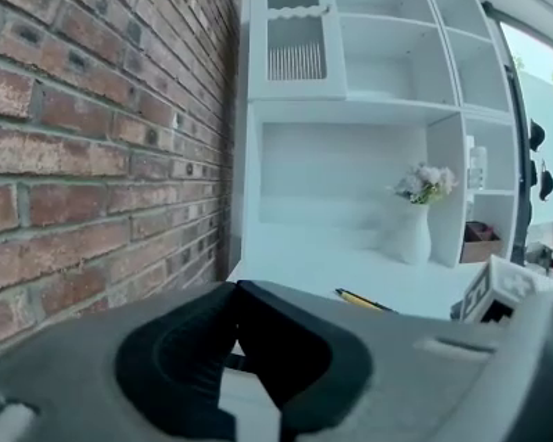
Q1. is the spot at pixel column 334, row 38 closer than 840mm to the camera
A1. yes

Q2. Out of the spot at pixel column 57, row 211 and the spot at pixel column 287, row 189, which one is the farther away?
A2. the spot at pixel column 287, row 189

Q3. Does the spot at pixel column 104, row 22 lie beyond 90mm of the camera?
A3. yes

